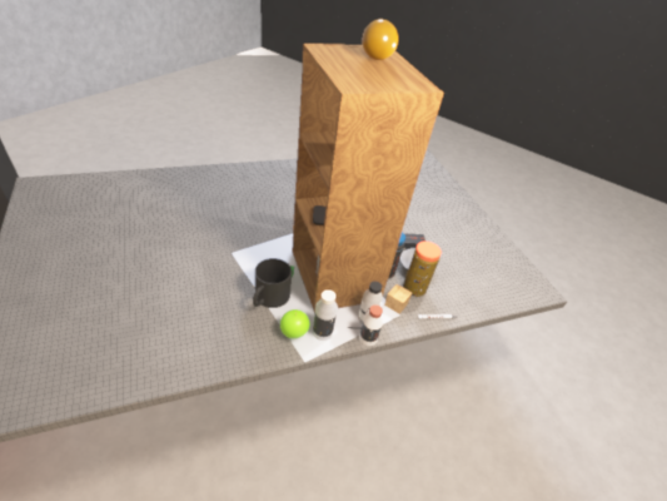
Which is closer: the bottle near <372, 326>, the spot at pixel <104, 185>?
Of the bottle near <372, 326> and the spot at pixel <104, 185>, nearest the camera position is the bottle near <372, 326>.

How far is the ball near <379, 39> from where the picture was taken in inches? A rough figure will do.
Seen from the camera, the ball near <379, 39> lies at a depth of 30 in.

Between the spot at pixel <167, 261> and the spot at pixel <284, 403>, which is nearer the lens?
Looking at the spot at pixel <284, 403> and the spot at pixel <167, 261>, the camera sits closer to the spot at pixel <167, 261>.

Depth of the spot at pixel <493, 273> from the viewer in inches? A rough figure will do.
The image puts the spot at pixel <493, 273> at a depth of 48 in.

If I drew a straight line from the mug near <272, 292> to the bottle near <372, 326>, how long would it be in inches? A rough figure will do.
The segment joining the mug near <272, 292> and the bottle near <372, 326> has a length of 10 in.

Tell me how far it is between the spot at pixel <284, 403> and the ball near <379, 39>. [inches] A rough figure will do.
The direct distance between the spot at pixel <284, 403> and the ball near <379, 39> works out to 60 in.

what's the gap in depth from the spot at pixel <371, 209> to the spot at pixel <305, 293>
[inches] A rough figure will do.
The distance from the camera to the spot at pixel <305, 293> exceeds that to the spot at pixel <371, 209> by 9 in.

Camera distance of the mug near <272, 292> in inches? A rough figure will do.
The distance between the lens and the mug near <272, 292> is 39 in.

